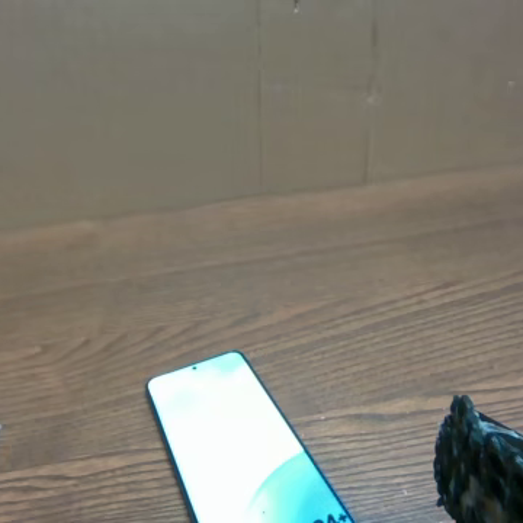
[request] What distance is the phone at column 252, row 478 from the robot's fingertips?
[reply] Roughly 0.191 m.
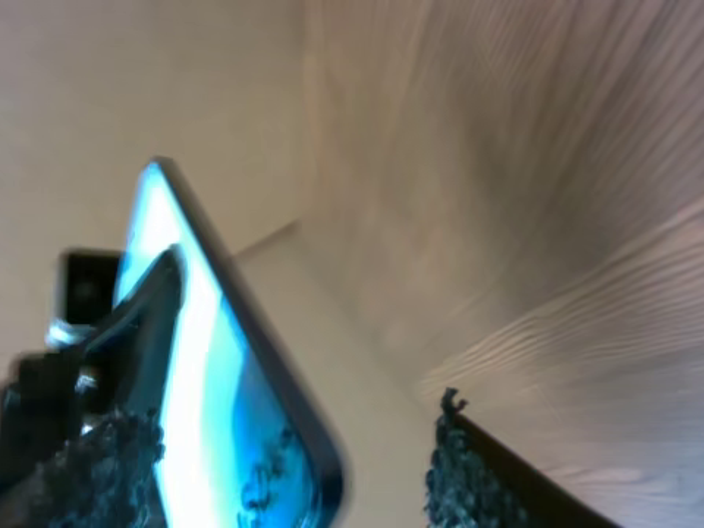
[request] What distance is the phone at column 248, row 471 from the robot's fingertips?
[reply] Roughly 0.019 m.
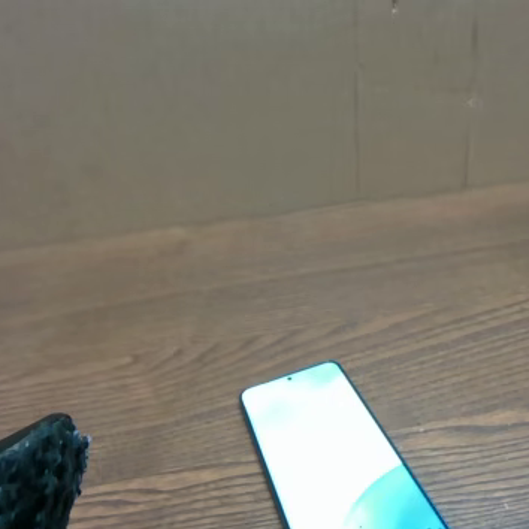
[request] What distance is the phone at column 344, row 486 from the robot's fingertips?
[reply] Roughly 0.192 m.
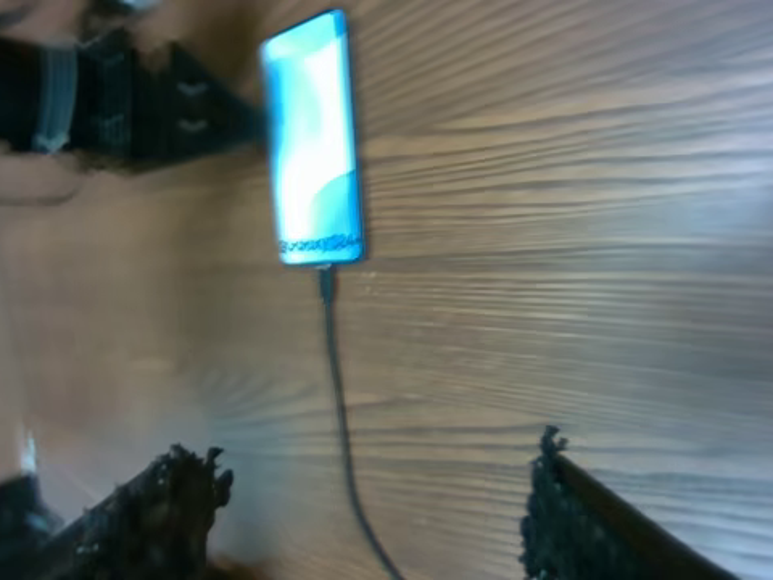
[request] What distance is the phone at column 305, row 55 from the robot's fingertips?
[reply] Roughly 0.312 m.
